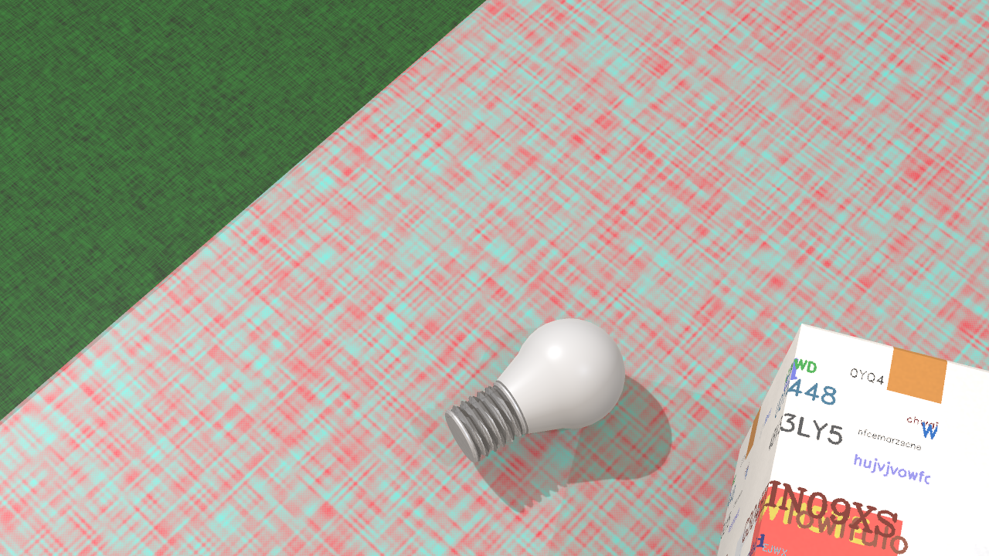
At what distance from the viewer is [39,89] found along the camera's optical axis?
4.413 feet

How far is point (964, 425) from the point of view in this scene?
265mm

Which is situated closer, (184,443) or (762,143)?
(184,443)

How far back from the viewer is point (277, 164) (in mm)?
1313

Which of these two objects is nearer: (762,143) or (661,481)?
(661,481)

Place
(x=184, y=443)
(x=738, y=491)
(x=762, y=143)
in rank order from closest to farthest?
(x=738, y=491)
(x=184, y=443)
(x=762, y=143)

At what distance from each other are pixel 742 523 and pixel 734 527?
1.4cm

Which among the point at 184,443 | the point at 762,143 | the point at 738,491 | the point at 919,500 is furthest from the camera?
the point at 762,143

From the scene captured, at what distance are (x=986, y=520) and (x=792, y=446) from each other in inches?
1.42

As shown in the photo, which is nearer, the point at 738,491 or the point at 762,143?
the point at 738,491

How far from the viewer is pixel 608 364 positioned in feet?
1.060

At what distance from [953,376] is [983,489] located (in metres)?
0.022

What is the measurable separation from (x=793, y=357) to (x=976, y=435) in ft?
0.118

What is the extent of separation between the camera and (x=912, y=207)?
1.208 feet

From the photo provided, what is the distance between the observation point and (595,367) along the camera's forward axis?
32.1cm

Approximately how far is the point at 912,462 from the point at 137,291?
3.490ft

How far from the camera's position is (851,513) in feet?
0.845

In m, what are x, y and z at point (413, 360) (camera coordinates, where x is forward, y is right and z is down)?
(0.347, -0.019, 0.020)

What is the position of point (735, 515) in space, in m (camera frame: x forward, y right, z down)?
(0.308, 0.051, 0.051)

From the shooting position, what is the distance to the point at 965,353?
0.350 metres

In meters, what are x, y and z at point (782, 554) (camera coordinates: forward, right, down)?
(0.254, 0.051, 0.049)

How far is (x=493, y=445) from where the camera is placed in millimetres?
322

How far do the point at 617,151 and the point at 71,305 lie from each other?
96.0 centimetres
